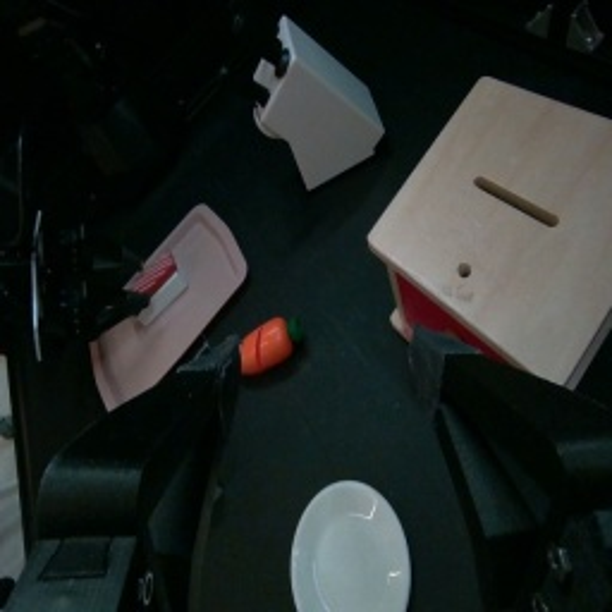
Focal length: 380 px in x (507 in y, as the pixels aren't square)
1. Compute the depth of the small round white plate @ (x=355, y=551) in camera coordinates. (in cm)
About 30.5 cm.
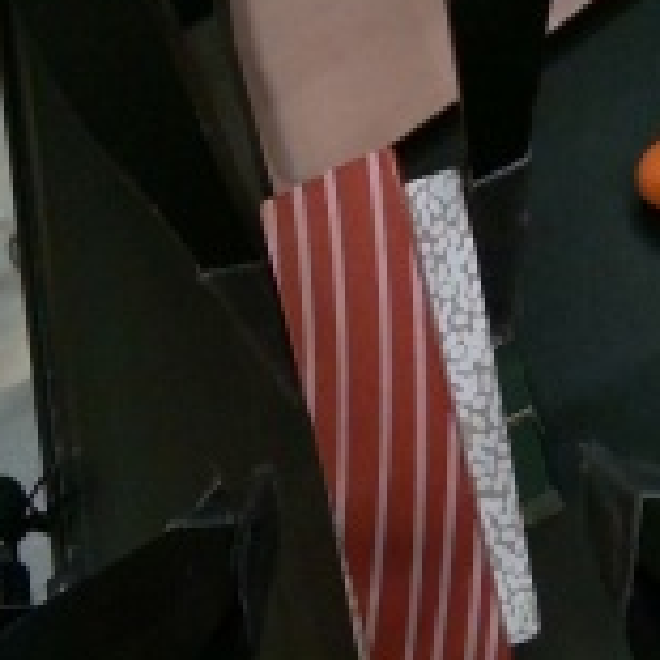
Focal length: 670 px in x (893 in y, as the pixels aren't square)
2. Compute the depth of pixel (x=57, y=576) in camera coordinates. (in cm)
About 33.9 cm.
